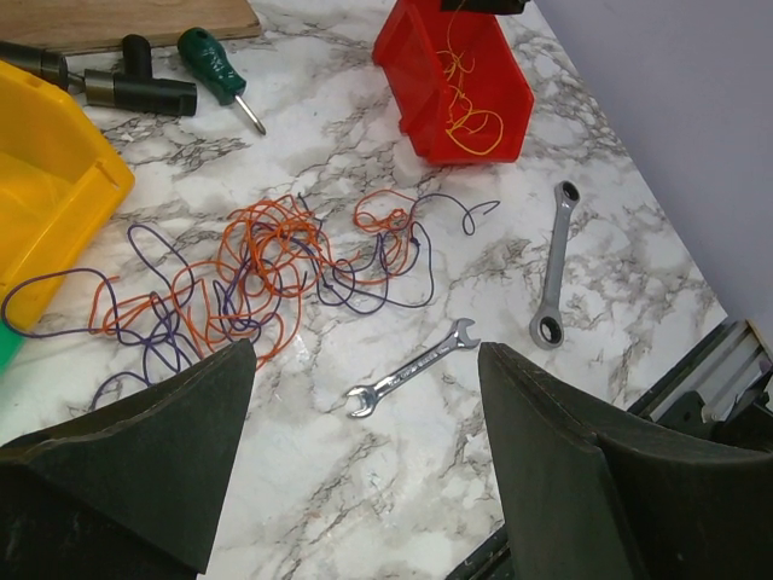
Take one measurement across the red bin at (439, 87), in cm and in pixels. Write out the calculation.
Physical size ≈ 12.8 cm
Edge pixels: (398, 102), (513, 58)
Size in pixels = √((513 - 398)² + (102 - 58)²) = 123 px
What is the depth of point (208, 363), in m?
0.119
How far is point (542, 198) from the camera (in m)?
0.562
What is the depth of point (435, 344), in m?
0.415
